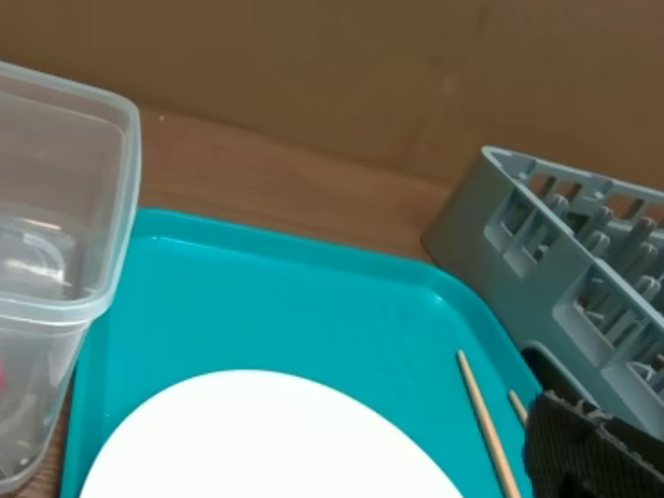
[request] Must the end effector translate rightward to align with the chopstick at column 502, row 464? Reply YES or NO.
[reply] YES
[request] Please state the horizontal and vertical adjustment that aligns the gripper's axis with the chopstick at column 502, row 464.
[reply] right by 0.146m, down by 0.208m
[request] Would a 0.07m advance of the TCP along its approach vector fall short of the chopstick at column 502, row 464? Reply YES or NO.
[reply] YES
